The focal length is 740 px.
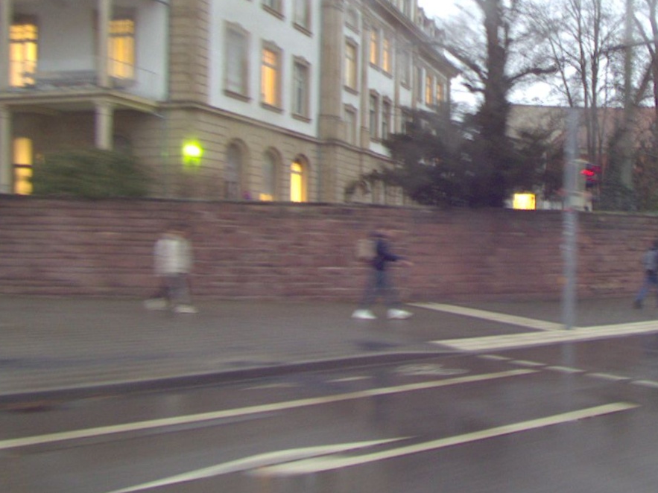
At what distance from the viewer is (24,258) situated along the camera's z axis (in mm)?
17545

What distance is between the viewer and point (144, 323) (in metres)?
12.8

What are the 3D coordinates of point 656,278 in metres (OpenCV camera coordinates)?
(8.14, 0.77, 17.44)

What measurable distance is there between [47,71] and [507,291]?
19.5 metres

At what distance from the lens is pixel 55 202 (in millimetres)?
17371

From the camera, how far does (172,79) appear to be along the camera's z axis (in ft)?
97.8

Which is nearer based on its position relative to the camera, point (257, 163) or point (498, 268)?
point (498, 268)

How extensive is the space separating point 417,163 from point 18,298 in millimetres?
9286

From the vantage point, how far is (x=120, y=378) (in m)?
8.55

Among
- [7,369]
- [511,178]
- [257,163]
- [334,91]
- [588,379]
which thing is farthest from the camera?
[334,91]

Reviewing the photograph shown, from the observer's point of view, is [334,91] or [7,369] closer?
[7,369]

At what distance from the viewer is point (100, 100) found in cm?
2755

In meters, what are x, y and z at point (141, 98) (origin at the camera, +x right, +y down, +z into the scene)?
(-6.85, -5.31, 29.03)

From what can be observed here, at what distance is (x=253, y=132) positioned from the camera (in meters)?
33.5

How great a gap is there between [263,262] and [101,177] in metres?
3.94

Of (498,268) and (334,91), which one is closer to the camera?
(498,268)

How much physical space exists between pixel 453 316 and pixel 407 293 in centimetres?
303

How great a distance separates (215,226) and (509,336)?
7.71 m

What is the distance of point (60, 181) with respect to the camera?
1745cm

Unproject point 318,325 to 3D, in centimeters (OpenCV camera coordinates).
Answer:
(-14, 133, 1304)

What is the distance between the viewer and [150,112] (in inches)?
1190

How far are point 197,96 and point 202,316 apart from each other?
17.7 metres

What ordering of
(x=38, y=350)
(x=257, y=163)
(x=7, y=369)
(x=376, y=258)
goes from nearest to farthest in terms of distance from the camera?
1. (x=7, y=369)
2. (x=38, y=350)
3. (x=376, y=258)
4. (x=257, y=163)
